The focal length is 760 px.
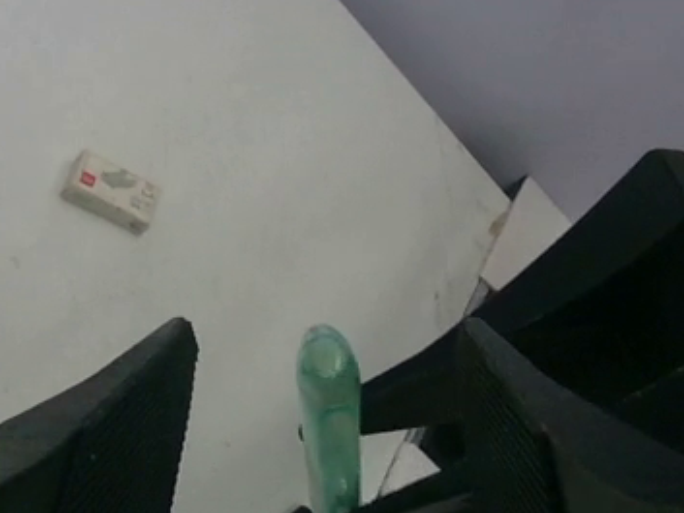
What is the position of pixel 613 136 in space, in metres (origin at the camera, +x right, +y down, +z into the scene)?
(0.280, -0.124, 0.768)

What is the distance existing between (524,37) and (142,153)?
42.5cm

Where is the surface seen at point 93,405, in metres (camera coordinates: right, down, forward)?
(-0.034, 0.020, 0.103)

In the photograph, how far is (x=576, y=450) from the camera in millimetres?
82

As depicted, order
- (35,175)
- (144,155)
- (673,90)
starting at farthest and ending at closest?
(673,90) → (144,155) → (35,175)

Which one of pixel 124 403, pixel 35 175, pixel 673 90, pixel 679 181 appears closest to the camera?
pixel 124 403

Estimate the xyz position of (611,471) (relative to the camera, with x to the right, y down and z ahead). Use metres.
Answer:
(0.027, 0.022, 0.075)

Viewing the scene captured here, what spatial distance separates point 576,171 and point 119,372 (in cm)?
75.2

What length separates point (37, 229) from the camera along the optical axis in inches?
17.20

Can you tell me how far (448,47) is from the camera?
786 mm

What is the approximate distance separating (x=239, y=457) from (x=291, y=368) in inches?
3.04

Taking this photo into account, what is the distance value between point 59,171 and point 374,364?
0.261m

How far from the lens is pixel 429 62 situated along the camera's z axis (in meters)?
0.805

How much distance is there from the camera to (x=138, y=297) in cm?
46.1

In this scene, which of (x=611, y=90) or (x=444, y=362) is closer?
(x=444, y=362)

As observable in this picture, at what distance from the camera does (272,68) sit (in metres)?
0.641

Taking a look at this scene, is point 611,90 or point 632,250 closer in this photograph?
point 632,250

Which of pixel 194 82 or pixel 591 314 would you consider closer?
pixel 591 314

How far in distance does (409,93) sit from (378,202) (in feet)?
0.551

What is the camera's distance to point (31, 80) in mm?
479

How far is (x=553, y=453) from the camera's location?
0.282 ft

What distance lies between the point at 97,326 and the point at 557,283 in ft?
1.025

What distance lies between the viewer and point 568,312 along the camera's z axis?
19.4cm
